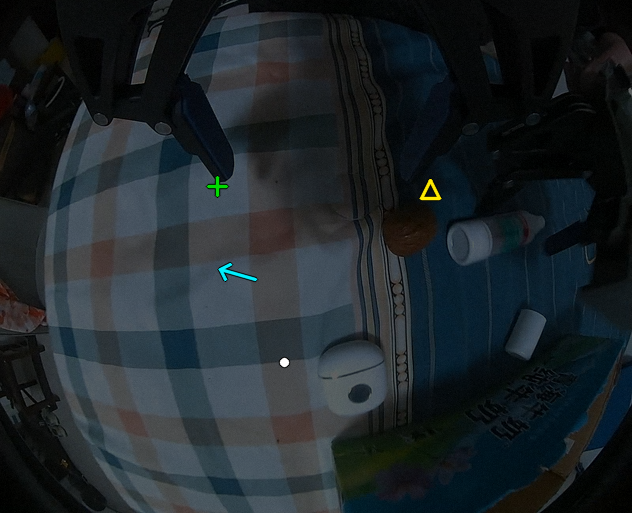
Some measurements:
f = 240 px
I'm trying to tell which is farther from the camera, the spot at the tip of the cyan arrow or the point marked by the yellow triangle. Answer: That would be the point marked by the yellow triangle.
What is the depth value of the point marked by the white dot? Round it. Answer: Somewhere near 15 cm.
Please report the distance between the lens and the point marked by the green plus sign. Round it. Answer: Roughly 16 cm from the viewpoint.
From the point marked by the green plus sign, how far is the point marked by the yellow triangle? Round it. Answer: Roughly 17 cm in a straight line.
